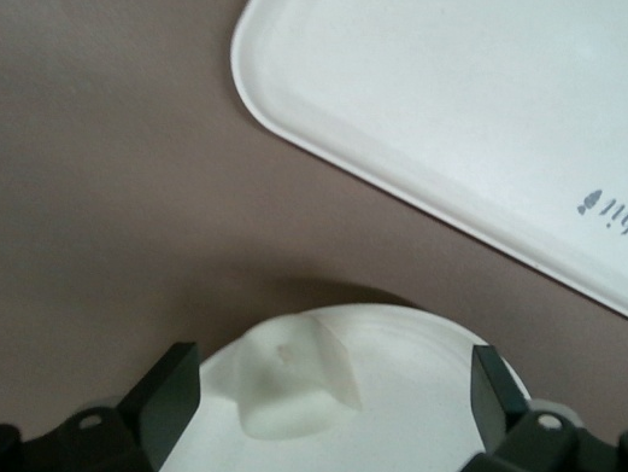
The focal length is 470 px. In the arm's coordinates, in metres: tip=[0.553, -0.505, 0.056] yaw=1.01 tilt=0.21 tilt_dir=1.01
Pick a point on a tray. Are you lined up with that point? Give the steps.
Tray: at (524, 66)
Where the gripper would land: (322, 336)
Error right in the image ≈ 0.103 m
Error up in the image ≈ 0.117 m
Image right, in the arm's axes = (cos(yaw), sin(yaw)) = (cos(1.01), sin(1.01)) = (0.532, 0.847)
Image up, in the arm's axes = (-sin(yaw), cos(yaw)) = (-0.847, 0.532)
Move = error right × image right + error up × image up = 0.103 × (0.532, 0.847) + 0.117 × (-0.847, 0.532) = (-0.044, 0.149) m
New position = tip + move = (0.553, -0.505) + (-0.044, 0.149) = (0.509, -0.356) m
Length of the move = √((-0.044)² + 0.149²) = 0.155 m
Lined up (within 0.02 m)? 0.155 ≥ 0.02, so no
